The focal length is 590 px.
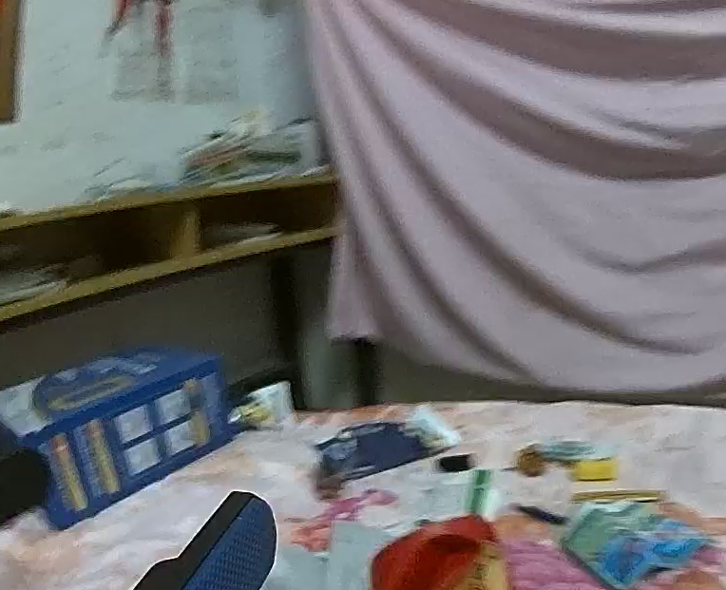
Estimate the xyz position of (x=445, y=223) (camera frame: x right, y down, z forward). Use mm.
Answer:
(181, -160, 1295)

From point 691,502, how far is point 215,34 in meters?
1.61

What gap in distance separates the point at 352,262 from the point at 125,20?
86.4 centimetres

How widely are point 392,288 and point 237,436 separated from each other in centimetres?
92.6

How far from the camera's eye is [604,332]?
3.703ft

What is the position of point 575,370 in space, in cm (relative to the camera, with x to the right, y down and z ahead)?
(44.5, 15.9, 116.8)

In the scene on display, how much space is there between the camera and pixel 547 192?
3.881 ft

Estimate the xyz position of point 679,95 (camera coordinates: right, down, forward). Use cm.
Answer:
(60.5, -41.2, 99.0)

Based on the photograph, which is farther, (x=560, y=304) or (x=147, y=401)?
(x=560, y=304)

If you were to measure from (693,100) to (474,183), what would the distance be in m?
0.50

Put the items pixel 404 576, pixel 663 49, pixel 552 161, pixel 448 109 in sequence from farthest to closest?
pixel 448 109 → pixel 552 161 → pixel 663 49 → pixel 404 576

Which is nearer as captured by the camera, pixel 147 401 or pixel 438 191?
pixel 147 401

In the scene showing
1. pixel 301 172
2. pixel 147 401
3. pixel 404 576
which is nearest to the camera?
pixel 404 576

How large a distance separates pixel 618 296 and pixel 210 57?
4.036 feet

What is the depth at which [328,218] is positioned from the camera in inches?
57.52

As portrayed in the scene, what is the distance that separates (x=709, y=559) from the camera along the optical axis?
240 millimetres

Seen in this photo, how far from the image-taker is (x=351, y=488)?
376mm

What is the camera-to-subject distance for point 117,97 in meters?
1.29

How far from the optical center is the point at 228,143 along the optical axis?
4.450 feet

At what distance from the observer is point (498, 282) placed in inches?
49.14

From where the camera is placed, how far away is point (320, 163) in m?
1.50

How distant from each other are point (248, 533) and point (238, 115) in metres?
1.64

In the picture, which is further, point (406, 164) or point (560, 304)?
point (406, 164)
